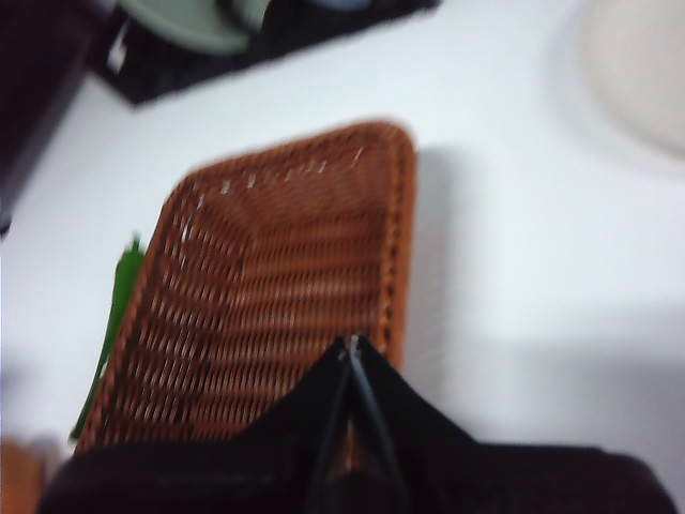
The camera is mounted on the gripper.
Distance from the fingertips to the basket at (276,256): 0.230m.
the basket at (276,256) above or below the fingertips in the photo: Above.
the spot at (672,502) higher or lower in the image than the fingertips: Lower.
